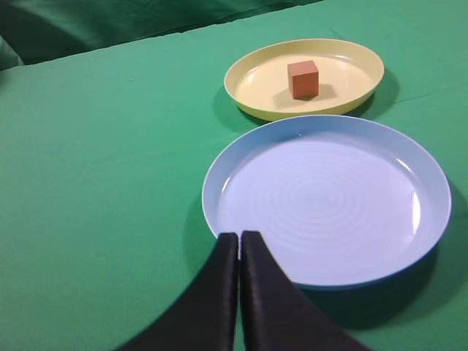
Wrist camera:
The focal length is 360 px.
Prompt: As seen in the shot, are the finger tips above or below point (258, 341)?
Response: In the shot, the finger tips are above point (258, 341).

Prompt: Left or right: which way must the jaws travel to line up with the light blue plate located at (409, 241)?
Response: Right!

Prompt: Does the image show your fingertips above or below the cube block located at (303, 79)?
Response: The fingertips appear below the cube block located at (303, 79) in the image.

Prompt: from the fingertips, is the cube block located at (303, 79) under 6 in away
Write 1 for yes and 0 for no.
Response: 0

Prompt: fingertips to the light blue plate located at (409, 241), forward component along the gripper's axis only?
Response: 13.1 cm or so.

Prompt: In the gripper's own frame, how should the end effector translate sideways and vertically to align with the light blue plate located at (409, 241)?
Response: Shift 12.8 cm to the right and 7.8 cm down.

